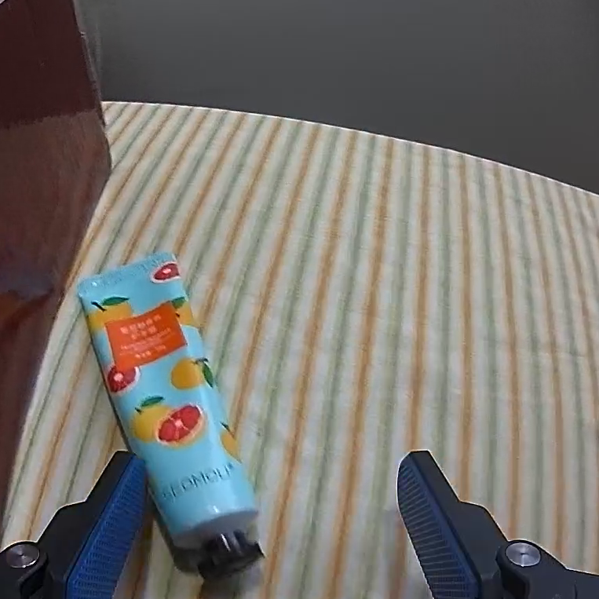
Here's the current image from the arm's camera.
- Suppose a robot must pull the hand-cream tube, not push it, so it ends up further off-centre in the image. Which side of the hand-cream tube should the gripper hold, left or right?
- Left.
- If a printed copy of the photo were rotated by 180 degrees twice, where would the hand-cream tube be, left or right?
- Left.
